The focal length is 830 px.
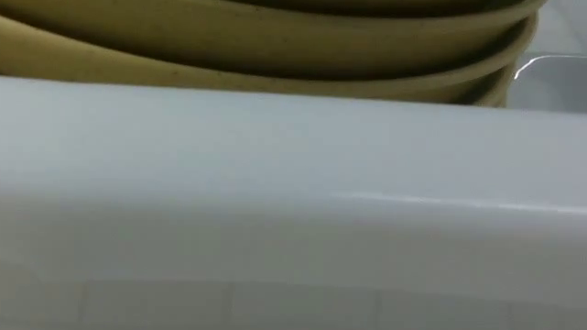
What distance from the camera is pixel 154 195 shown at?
12.3cm

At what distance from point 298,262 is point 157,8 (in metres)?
0.062

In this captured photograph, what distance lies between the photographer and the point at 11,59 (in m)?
0.170

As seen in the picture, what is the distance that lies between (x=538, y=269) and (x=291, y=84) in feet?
0.206

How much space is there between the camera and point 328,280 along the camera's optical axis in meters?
0.132

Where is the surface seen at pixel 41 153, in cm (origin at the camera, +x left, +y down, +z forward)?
(3.9, -0.2, 12.5)

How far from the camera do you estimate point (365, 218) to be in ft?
0.413

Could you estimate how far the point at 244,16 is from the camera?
0.534 ft

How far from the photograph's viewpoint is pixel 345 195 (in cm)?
12.7

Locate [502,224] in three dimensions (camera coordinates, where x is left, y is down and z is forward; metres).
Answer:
(-0.031, 0.009, 0.127)

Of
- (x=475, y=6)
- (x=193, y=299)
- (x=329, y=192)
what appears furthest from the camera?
(x=475, y=6)

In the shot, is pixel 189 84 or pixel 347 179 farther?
pixel 189 84

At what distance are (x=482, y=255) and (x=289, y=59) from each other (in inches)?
2.48

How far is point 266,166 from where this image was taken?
0.426 feet

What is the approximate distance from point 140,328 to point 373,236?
57mm

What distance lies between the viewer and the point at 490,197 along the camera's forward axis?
12.9 cm

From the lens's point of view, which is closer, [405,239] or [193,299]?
[405,239]

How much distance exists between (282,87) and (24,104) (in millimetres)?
55

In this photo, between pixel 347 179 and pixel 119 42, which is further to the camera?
pixel 119 42

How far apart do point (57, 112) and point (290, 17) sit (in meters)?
0.053

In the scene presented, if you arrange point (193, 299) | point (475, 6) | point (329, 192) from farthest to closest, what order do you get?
1. point (475, 6)
2. point (193, 299)
3. point (329, 192)

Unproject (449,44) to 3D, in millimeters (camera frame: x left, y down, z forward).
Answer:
(-33, -26, 186)

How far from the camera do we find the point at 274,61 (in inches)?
6.78
